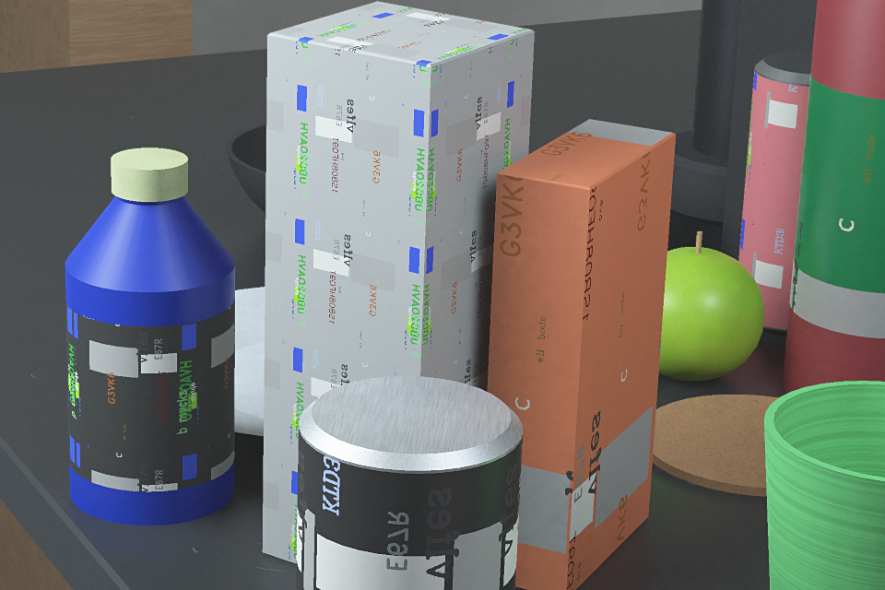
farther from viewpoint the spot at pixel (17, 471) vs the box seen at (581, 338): the spot at pixel (17, 471)
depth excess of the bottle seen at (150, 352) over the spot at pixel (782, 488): 15.7 centimeters
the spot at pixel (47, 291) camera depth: 118.9 centimeters
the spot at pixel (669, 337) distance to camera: 107.5 centimeters
